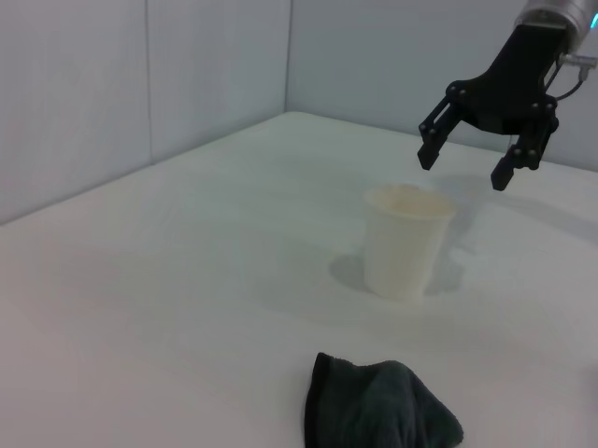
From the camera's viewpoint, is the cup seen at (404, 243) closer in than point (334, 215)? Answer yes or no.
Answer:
yes
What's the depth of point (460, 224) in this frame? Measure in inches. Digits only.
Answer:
24.6
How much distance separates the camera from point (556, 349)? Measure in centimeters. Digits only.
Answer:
42.9
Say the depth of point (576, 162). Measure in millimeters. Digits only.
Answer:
869
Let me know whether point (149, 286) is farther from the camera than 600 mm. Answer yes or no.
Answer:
no
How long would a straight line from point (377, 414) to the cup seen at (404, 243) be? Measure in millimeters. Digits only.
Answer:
153
